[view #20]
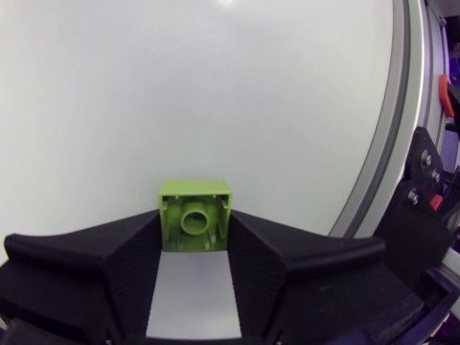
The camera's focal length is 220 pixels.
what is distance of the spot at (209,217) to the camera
0.102 m
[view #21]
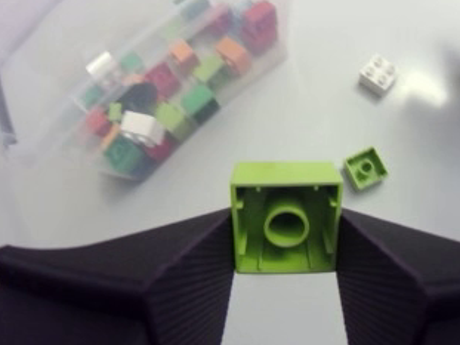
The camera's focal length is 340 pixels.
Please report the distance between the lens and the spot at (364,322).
0.068 m
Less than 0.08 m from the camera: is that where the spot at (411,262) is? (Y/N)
Y
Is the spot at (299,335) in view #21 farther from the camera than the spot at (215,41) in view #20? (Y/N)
Y
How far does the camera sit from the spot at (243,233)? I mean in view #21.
0.105 m
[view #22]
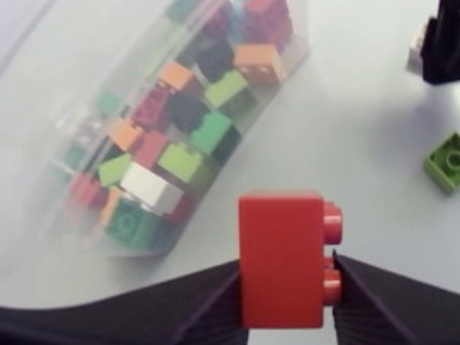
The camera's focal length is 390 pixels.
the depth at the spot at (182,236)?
0.307 m
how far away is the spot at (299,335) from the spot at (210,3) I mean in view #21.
0.283 m
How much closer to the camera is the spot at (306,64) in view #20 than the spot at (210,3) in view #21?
0.074 m
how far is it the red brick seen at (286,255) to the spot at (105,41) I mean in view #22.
0.301 m
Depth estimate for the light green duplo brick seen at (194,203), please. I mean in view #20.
0.099 m
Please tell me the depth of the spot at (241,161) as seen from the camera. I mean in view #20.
0.126 m
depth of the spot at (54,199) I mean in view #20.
0.104 m
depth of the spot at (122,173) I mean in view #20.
0.111 m
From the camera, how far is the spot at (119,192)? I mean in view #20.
0.113 m
